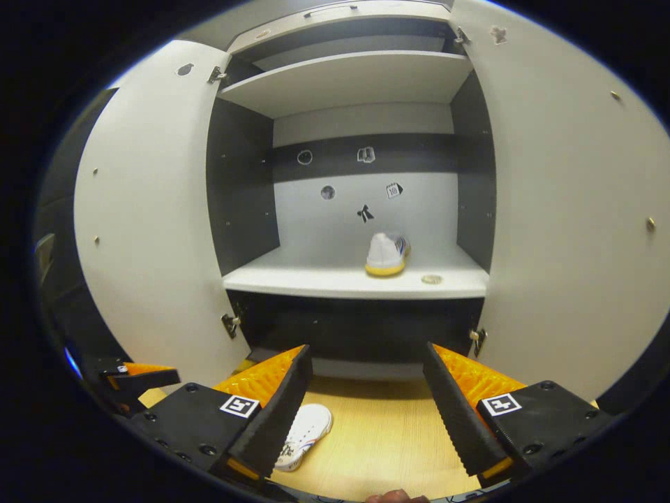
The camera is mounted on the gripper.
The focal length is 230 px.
Could you estimate how far the point at [501, 358] is from the camera (m)? Answer: From the lens, the point at [501, 358] is about 0.195m away.
Could you estimate how far the point at [505, 334] is from the camera (m)? Answer: From the lens, the point at [505, 334] is about 0.201m away.
Could you estimate how far the point at [500, 307] is from the camera (m)? Answer: From the lens, the point at [500, 307] is about 0.226m away.
Could you estimate how far the point at [437, 385] is from the camera (m)? Answer: From the lens, the point at [437, 385] is about 0.089m away.
Could you estimate how far the point at [373, 188] is from the camera (m)? Answer: From the lens, the point at [373, 188] is about 0.514m away.
